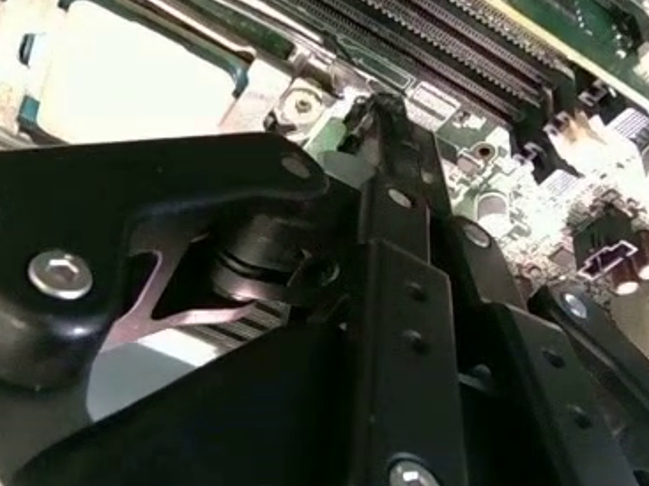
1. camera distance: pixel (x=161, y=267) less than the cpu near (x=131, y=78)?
Yes.
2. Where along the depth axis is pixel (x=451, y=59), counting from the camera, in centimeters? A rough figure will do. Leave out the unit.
15
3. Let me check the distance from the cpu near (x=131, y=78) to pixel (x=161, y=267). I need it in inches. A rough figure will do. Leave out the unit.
3
